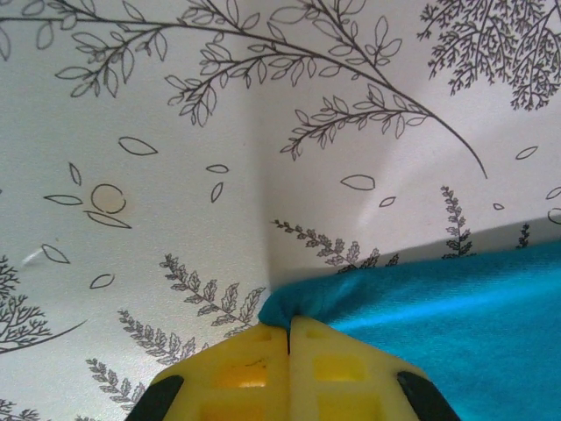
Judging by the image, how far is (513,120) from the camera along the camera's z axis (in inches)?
3.23

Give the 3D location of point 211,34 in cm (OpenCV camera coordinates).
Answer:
(-1.5, -3.6, 6.9)

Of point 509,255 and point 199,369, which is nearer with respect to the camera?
point 199,369

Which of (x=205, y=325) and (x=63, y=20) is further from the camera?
(x=205, y=325)

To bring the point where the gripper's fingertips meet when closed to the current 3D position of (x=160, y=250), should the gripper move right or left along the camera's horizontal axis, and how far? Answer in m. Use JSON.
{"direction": "left", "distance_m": 0.032}

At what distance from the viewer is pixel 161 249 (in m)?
0.083

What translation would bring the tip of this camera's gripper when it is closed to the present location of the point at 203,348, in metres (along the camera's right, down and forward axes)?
(-0.024, 0.004, 0.000)

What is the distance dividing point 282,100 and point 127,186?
4.0 cm

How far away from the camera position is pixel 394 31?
7.2 centimetres

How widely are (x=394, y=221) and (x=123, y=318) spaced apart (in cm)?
7.4

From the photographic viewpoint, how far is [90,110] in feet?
0.233

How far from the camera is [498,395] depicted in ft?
0.360

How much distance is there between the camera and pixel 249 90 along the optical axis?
2.88 inches

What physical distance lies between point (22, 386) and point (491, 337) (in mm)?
134

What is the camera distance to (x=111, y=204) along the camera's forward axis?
0.078 metres

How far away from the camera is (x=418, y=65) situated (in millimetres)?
75

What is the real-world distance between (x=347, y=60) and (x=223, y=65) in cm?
2.6

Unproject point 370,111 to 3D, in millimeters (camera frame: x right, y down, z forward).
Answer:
(20, -23, 78)

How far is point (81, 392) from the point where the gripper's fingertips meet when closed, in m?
0.060

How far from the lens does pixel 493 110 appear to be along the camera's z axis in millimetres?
81

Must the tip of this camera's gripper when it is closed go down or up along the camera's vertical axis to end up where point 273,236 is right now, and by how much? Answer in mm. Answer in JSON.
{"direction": "up", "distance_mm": 28}

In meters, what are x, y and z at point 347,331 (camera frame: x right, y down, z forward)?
(0.018, 0.033, 0.094)

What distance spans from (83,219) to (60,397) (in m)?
0.055

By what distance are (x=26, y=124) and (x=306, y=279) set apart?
0.237ft
